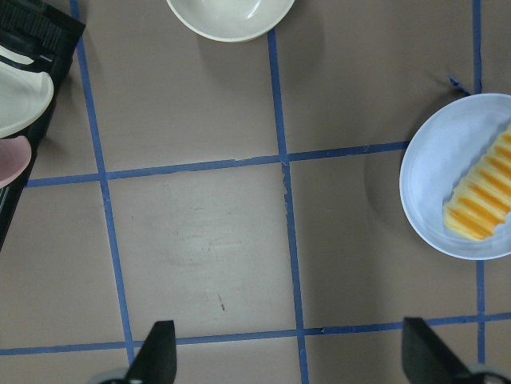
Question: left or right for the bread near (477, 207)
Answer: Right, I think.

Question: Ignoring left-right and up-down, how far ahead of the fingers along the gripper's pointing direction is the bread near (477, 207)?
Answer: About 0.273 m, forward only.

